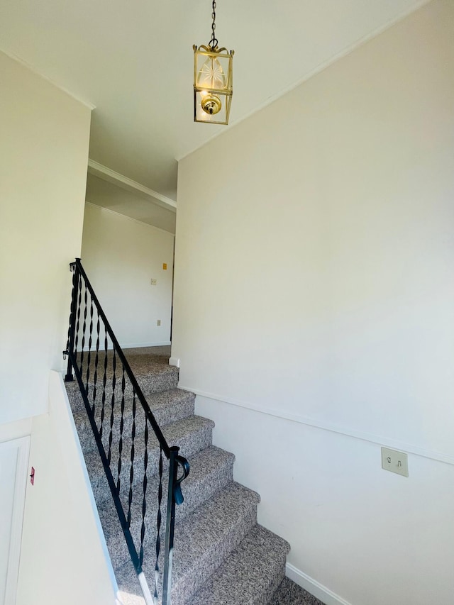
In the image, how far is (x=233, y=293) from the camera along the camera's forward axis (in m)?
2.28

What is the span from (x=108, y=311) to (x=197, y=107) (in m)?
3.74

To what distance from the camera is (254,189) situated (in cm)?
221

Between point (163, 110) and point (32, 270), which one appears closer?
point (32, 270)

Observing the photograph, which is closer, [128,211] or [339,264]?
[339,264]

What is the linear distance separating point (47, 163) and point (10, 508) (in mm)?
2604

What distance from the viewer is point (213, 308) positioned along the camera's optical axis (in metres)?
2.44

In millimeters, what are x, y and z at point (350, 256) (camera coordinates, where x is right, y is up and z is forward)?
(778, 290, 1643)

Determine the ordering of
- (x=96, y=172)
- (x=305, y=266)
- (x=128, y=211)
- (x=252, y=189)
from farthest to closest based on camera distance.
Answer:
(x=128, y=211), (x=96, y=172), (x=252, y=189), (x=305, y=266)

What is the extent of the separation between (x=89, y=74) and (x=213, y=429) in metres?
3.06

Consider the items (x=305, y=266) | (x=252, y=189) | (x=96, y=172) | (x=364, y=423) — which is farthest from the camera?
(x=96, y=172)

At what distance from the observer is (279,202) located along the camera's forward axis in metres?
2.03

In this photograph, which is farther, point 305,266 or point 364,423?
point 305,266

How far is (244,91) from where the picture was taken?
6.85ft

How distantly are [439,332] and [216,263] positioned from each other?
172 centimetres

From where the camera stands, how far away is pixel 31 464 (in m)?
1.95

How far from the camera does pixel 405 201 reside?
147 cm

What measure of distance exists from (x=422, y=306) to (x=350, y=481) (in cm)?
110

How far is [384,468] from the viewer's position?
1447 mm

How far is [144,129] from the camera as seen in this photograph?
2.57m

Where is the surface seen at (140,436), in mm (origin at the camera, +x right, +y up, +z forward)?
(-693, -1069, 2082)

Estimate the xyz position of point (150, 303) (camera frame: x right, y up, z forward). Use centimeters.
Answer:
(-146, -1, 500)

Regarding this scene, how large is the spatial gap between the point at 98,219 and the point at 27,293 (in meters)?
2.82
